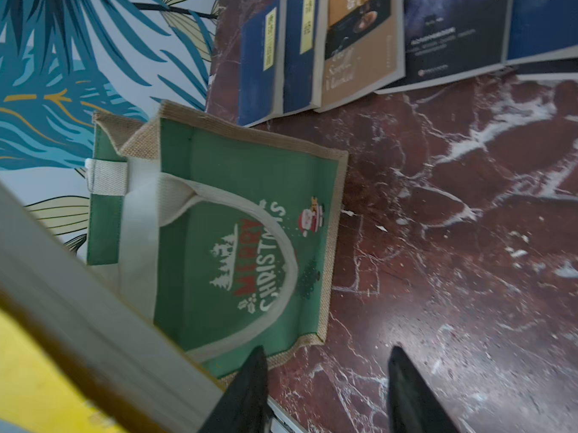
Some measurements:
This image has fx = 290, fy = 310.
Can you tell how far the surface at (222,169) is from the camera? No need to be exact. It's roughly 270 millimeters from the lens.
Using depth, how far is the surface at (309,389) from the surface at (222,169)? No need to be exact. I get 331 millimeters.
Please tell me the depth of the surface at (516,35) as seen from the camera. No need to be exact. I'd say 226 millimeters.
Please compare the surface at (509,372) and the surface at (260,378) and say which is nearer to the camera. Should be the surface at (260,378).
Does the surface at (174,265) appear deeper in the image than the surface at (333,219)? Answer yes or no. No
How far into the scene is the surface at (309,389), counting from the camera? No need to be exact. Around 431 millimeters.
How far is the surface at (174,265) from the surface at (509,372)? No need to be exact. Somewhere around 317 millimeters.
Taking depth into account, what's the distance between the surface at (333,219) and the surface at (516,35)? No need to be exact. I'd say 270 millimeters.
